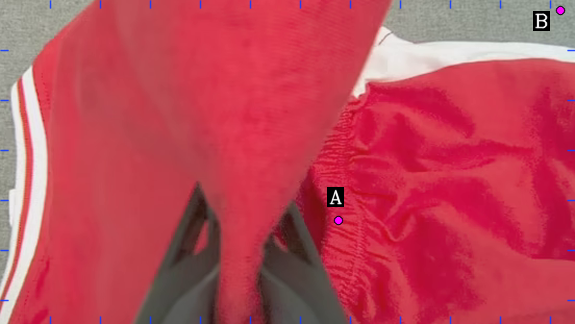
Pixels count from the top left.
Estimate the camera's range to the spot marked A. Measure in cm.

The depth is 21 cm.

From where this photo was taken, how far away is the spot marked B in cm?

Around 32 cm.

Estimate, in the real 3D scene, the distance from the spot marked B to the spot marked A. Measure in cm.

They're about 21 cm apart.

